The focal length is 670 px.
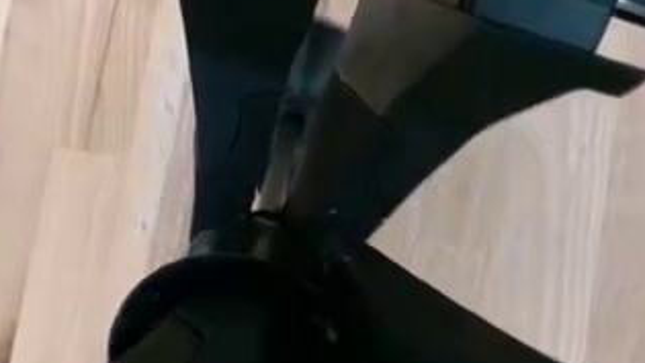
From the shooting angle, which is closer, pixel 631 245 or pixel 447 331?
pixel 447 331

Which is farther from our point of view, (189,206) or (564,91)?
(189,206)

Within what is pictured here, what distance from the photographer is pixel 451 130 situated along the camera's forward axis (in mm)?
108

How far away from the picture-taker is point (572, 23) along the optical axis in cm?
10.4

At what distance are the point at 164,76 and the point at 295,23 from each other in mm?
271

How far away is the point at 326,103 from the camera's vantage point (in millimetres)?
129

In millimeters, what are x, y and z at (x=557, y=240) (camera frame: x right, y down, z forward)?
(105, 26, 319)

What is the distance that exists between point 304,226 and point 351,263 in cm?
2.4

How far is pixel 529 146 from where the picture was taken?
324 mm

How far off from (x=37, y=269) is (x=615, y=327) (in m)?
0.287

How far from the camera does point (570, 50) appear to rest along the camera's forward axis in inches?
3.81

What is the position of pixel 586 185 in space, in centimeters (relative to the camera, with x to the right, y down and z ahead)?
(11.7, 0.1, 31.9)

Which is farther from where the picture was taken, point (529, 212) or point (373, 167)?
point (529, 212)

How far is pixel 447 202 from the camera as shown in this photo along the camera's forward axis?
1.071 feet

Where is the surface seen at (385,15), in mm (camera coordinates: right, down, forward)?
(11, -30, 122)

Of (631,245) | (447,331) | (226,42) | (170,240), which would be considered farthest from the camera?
(170,240)

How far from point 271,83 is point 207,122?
0.012 metres

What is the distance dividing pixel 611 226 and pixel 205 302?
0.278m

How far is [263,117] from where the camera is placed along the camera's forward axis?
105 mm

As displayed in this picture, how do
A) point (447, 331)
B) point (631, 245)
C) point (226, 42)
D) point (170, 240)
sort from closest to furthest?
point (447, 331)
point (226, 42)
point (631, 245)
point (170, 240)

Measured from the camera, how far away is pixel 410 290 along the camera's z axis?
0.084 meters

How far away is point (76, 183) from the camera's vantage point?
352 millimetres

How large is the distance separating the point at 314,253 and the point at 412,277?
2.6 centimetres
